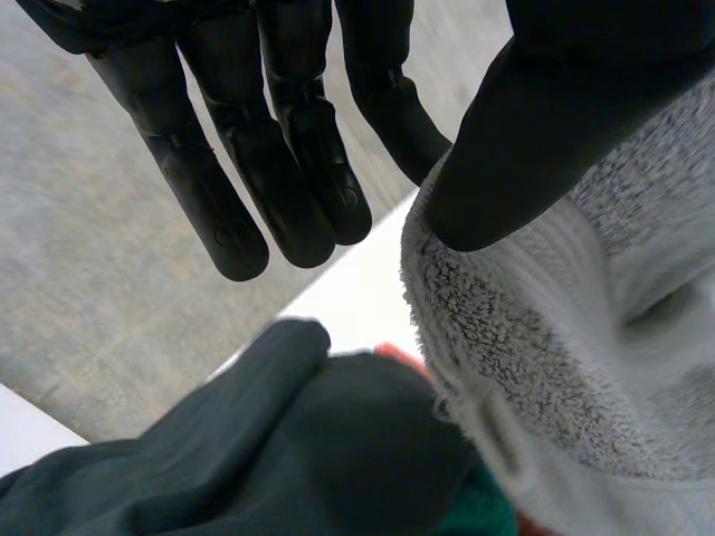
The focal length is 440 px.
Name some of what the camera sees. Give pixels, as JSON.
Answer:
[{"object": "dark cloth", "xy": [280, 446]}]

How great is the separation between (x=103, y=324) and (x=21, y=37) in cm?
35.1

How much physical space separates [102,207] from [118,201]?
2.1 cm

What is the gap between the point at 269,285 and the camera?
0.670m

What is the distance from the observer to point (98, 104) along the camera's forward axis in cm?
53.3

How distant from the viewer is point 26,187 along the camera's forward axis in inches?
20.54

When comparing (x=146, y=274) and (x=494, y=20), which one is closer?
(x=146, y=274)

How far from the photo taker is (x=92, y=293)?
0.574m

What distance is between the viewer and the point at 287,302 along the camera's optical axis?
26.99 inches

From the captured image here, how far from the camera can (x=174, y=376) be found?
64.1cm

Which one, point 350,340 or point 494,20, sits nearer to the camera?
point 350,340

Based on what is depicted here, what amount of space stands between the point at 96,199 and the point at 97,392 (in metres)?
0.266

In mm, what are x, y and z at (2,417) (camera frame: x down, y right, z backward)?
(169, -413, -505)

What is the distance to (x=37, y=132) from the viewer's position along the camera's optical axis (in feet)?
1.688

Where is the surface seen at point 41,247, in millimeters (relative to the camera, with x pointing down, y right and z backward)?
(-30, -394, -541)

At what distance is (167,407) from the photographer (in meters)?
0.646
